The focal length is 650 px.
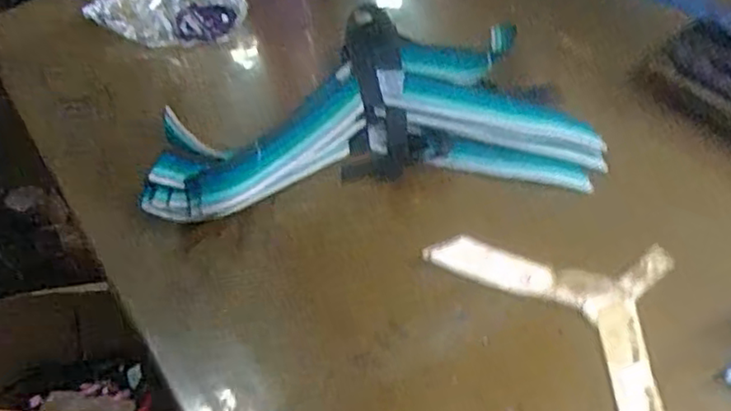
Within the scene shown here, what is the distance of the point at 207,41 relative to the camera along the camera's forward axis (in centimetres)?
68.6

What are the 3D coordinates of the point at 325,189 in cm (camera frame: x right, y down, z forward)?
(-3.3, -1.3, 53.8)

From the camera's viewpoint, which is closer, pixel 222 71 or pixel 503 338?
pixel 503 338

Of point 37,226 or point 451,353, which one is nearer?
point 451,353

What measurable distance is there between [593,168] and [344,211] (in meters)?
0.203

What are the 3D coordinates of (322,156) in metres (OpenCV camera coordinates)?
(-0.036, -0.042, 0.554)

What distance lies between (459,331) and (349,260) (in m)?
0.116

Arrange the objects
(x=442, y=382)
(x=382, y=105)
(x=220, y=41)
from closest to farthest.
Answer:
(x=442, y=382) → (x=382, y=105) → (x=220, y=41)

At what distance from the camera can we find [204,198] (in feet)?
1.645

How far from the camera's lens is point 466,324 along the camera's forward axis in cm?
42.5

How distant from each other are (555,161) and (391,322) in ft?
0.625

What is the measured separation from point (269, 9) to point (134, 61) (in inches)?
7.13

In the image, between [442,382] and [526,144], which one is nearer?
[442,382]

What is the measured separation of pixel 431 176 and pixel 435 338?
14.8cm

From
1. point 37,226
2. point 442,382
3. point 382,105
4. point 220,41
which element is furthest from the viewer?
point 220,41

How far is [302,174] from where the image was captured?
21.52 inches

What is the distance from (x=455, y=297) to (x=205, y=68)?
422 mm

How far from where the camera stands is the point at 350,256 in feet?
1.657

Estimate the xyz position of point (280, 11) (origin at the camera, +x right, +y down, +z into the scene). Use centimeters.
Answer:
(-10.8, -24.9, 83.6)

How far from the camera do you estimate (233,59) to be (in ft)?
2.330

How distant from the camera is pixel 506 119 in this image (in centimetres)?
52.9

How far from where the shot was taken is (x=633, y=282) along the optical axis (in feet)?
1.397

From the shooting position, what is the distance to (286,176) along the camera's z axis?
0.540 metres
